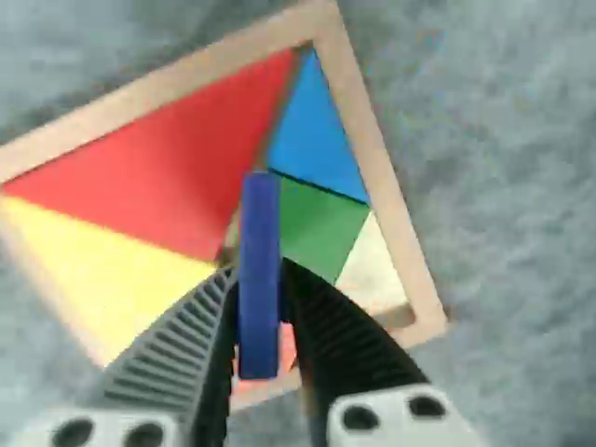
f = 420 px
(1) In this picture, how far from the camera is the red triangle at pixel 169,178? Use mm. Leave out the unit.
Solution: 134
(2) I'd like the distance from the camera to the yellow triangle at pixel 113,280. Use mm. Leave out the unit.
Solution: 151
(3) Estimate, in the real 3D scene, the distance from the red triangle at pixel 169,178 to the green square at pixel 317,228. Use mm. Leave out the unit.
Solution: 51
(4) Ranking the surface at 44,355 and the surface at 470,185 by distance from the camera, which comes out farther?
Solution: surface at 44,355
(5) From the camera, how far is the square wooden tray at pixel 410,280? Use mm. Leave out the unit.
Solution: 144
